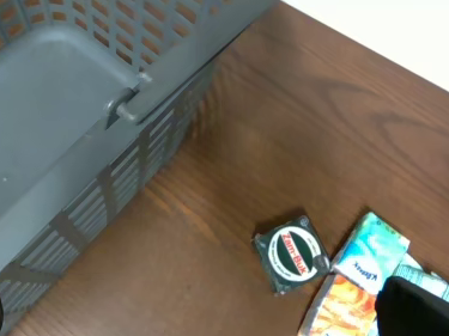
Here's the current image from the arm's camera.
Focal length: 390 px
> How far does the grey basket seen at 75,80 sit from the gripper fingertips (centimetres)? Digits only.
40.2
